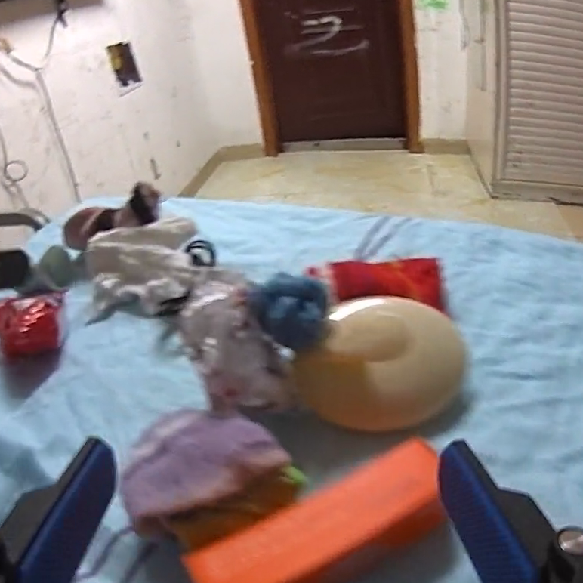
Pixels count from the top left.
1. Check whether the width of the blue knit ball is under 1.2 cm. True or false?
False
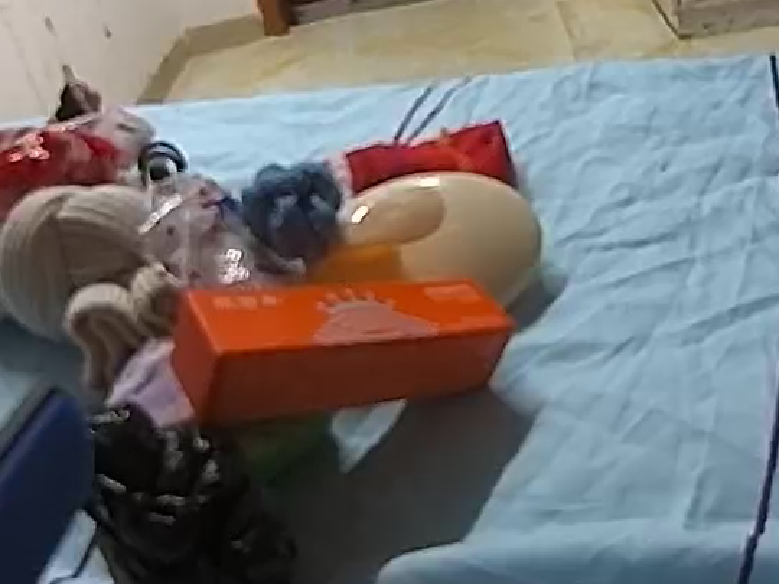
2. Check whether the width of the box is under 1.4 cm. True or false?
False
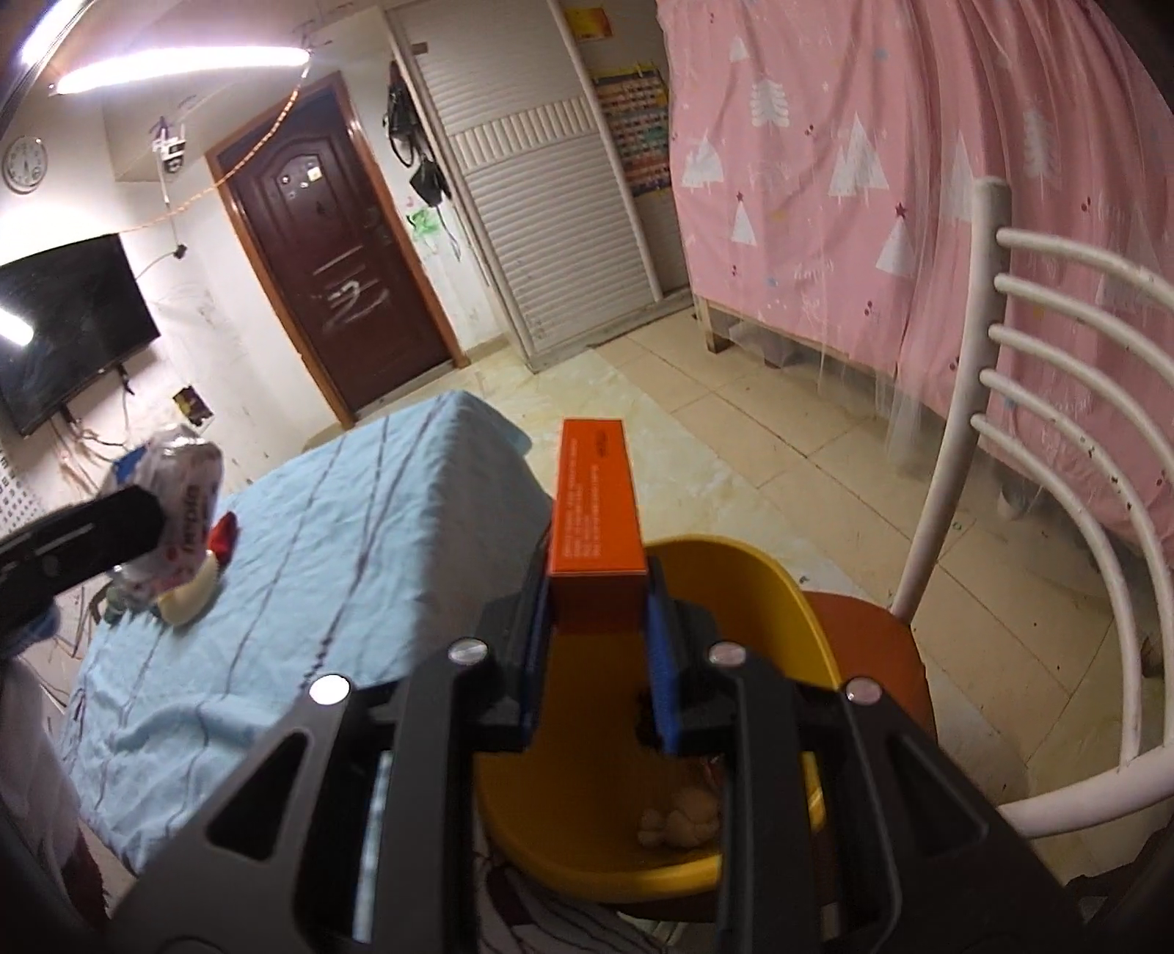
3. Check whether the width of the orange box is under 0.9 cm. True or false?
False
